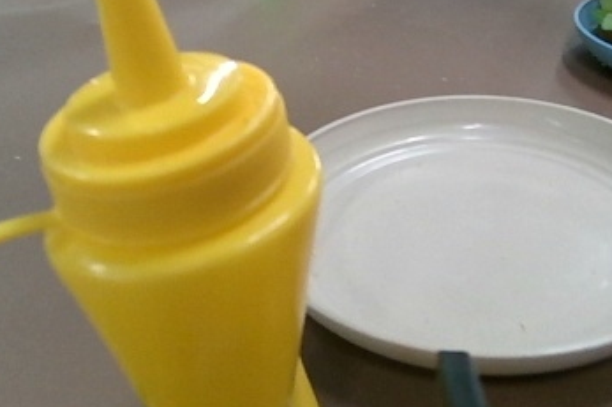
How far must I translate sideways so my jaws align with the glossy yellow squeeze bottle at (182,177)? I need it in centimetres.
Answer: left 1.3 centimetres
